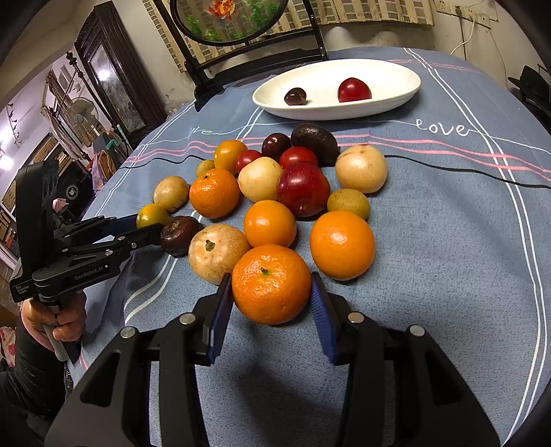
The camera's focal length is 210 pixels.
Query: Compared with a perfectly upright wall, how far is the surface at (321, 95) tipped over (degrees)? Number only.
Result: 88
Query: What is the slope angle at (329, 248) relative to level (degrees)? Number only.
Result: 31
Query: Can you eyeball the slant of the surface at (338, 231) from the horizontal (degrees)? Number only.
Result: 5
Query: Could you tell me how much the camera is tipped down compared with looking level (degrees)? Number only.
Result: 49
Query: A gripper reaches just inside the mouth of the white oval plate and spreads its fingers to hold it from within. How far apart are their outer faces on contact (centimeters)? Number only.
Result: 24.2
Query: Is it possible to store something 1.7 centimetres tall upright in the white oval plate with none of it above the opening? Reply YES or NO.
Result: YES.
